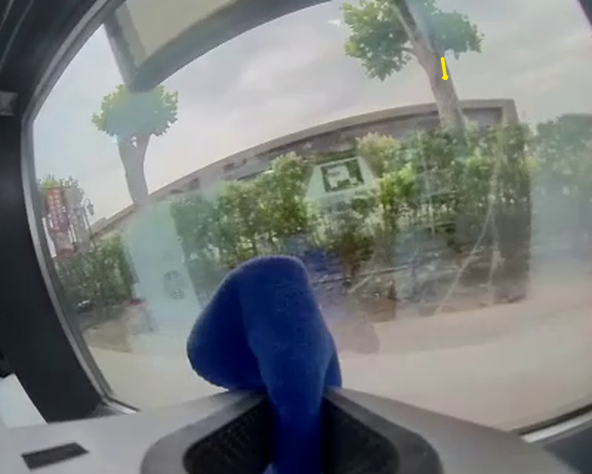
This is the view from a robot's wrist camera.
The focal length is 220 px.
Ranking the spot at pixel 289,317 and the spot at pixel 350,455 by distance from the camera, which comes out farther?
the spot at pixel 289,317
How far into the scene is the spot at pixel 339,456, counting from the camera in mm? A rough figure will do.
60 millimeters
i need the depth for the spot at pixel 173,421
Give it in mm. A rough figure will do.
53 millimeters
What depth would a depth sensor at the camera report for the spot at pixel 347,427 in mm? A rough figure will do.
61 millimeters
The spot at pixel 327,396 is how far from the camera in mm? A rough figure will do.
76 millimeters
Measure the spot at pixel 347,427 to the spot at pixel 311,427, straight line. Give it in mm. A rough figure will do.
18 millimeters
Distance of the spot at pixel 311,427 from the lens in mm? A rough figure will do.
71 millimeters
